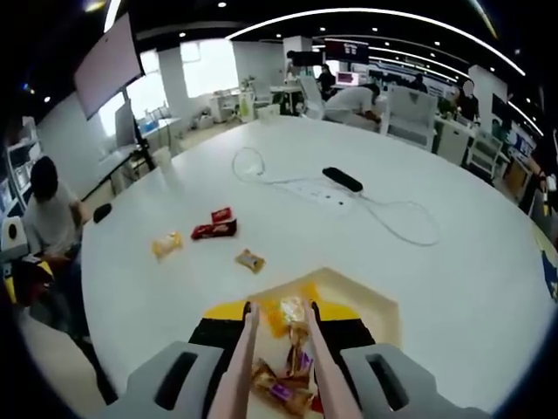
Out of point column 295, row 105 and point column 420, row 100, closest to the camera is point column 420, row 100.
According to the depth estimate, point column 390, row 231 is 0.31 meters from the camera.
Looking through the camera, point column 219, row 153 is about 0.64 meters away.
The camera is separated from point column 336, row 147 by 0.60 meters.
